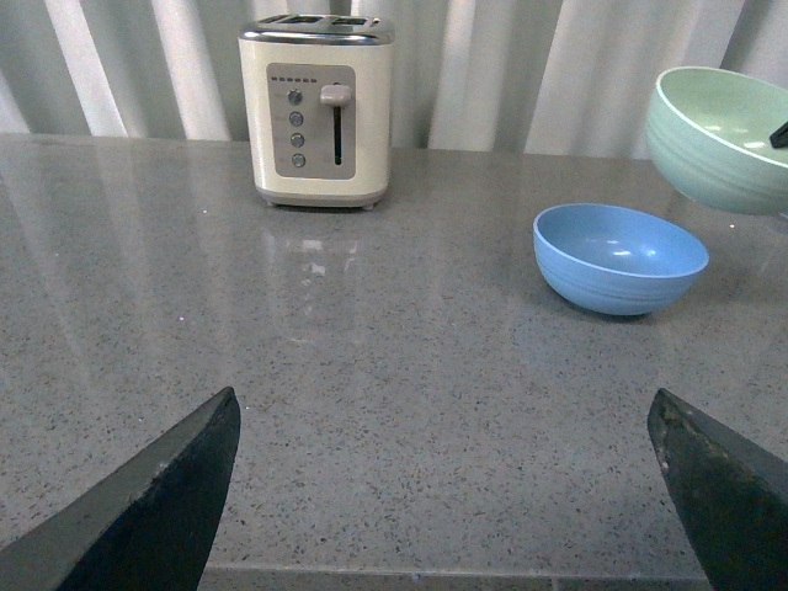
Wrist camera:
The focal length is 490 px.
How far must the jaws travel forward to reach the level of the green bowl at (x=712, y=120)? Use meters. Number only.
0.358
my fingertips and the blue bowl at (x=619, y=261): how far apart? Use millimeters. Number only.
395
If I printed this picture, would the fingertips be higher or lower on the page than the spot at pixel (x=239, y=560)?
higher
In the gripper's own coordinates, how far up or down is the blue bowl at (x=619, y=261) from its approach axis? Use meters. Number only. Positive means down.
0.119
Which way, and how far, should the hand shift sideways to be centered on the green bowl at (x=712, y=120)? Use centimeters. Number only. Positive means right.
26.3
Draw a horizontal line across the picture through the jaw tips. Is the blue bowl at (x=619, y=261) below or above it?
above
